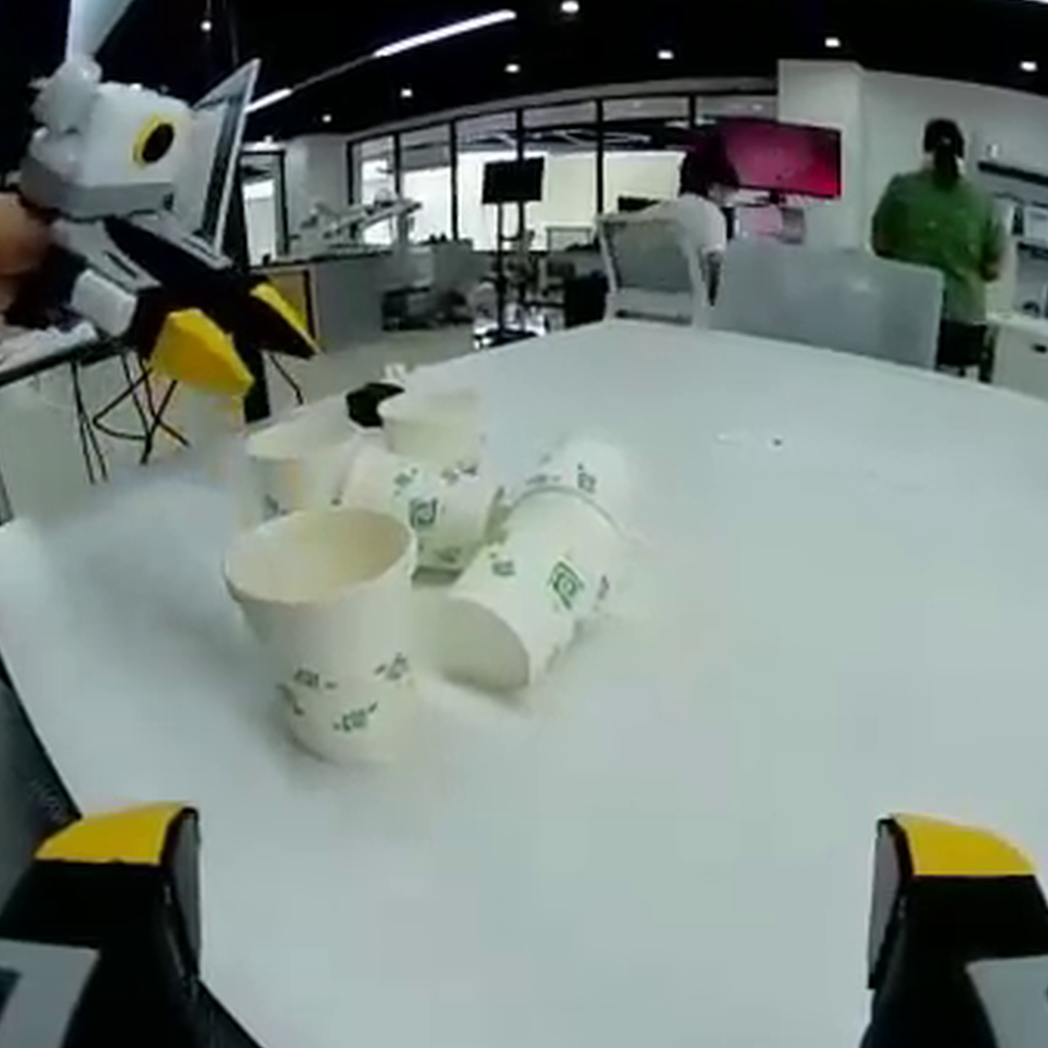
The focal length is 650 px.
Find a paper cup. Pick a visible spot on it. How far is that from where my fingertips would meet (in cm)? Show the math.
Where the fingertips would meet: pixel (586, 745), depth ~ 12.8 cm
Paper cup: pixel (585, 468), depth ~ 37.2 cm
Ahead = object depth - fingertip depth = 37.2 - 12.8 = 24.4 cm
Right of the fingertips ~ 2.0 cm
Down from the fingertips ~ -6.2 cm
Straight-line distance = sqrt(ahead**2 + right**2 + down**2) = sqrt(24.4**2 + 2.0**2 + (-6.2)**2) = 25.3 cm
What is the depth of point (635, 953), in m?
0.175
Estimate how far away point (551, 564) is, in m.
0.319
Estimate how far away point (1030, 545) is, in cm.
41.2
